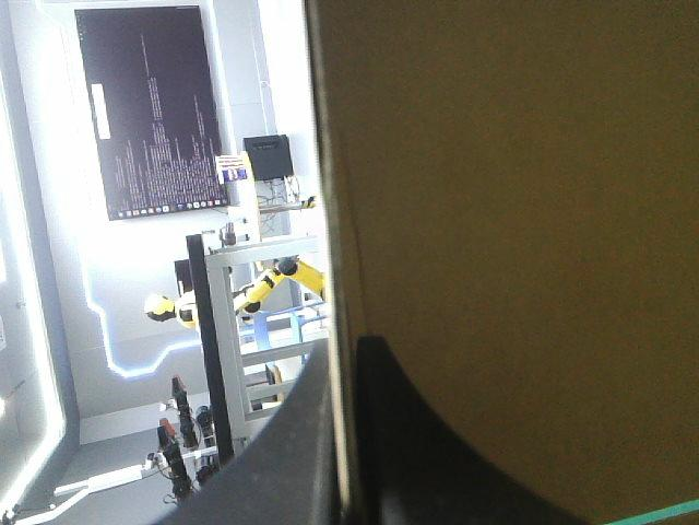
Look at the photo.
Give the depth of the spot at (x=56, y=458) relative to the camera. (Unit: m) Roughly is fine.
Answer:
It's about 4.2 metres away.
Along the viewing direction, how far away is the spot at (x=125, y=343)? (Unit: m) Roughly is fine.
Answer:
Somewhere near 4.5 metres.
Find out if the spot at (x=135, y=77) is farther than 3 metres from the camera
Answer yes or no.
Answer:
yes
How far are the spot at (x=261, y=74) and the spot at (x=56, y=458) from each other? (Unit: m) Roughly is fine.
Answer:
Looks like 3.4 metres.
How far is the spot at (x=125, y=343) located from the spot at (x=173, y=349)? (Unit: m) Roughly is fine.
Answer:
I get 0.4 metres.
